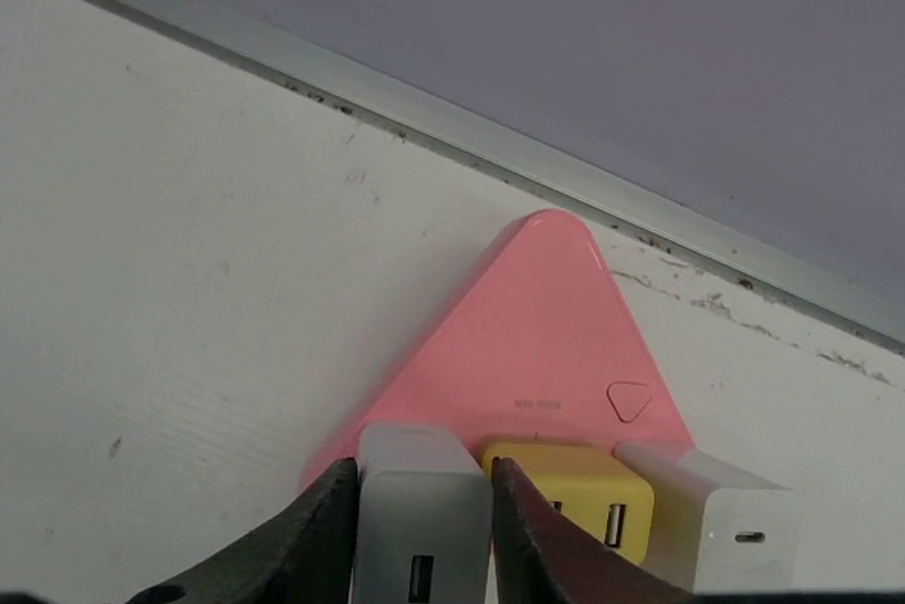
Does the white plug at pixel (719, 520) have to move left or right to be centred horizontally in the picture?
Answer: Left
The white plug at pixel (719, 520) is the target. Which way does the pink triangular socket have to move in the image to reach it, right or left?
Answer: Right
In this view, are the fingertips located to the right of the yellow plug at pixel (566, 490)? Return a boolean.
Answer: False
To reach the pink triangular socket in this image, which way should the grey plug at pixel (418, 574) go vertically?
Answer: Up
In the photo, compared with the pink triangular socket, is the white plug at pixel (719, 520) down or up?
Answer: Down
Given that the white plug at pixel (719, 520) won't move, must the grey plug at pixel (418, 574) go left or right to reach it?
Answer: Right
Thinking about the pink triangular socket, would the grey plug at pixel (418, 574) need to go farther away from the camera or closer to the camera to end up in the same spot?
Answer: Farther
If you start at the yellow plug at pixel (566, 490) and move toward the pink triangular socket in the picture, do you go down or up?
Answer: Up
